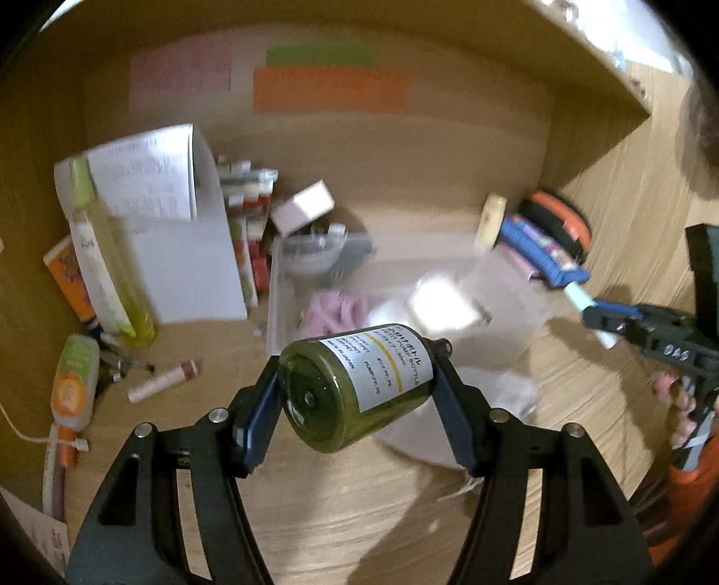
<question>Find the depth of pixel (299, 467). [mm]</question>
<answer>178</answer>
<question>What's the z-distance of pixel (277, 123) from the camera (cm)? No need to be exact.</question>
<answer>30</answer>
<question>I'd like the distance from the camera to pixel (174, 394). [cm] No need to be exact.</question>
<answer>21</answer>
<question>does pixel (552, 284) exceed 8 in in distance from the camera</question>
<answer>yes</answer>
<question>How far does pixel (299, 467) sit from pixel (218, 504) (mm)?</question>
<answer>163</answer>
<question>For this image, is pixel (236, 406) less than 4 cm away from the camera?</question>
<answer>no</answer>
